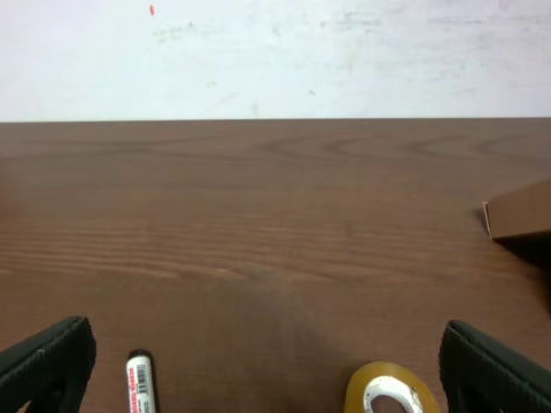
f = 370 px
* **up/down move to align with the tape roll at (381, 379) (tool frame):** down by 12.6 cm
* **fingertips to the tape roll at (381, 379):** 17.2 cm
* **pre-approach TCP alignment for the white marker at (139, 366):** left by 8.3 cm, down by 13.5 cm
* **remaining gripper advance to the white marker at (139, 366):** 10.7 cm
